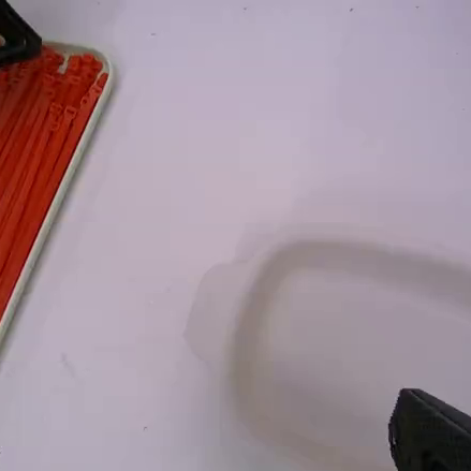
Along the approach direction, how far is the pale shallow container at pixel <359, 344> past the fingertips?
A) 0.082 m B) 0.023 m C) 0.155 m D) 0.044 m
C)
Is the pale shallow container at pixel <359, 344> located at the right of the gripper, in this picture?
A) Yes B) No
A)
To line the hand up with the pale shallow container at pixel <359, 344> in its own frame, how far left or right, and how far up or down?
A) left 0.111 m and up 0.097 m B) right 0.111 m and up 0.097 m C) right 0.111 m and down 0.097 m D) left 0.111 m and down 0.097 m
C)
